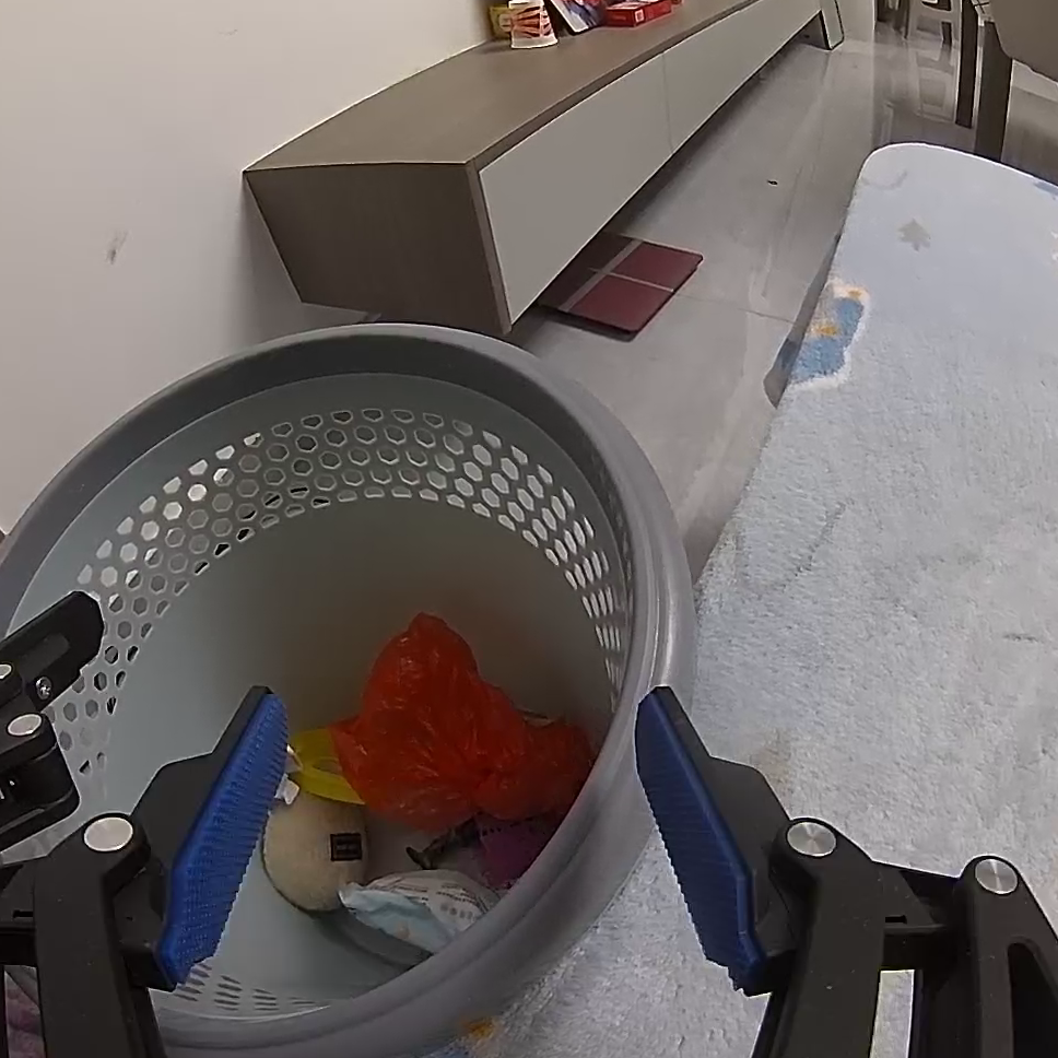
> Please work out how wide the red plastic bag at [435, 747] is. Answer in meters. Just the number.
0.110
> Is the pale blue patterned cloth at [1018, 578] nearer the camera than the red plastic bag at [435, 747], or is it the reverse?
pale blue patterned cloth
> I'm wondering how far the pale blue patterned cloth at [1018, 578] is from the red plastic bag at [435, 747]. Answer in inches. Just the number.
10.8
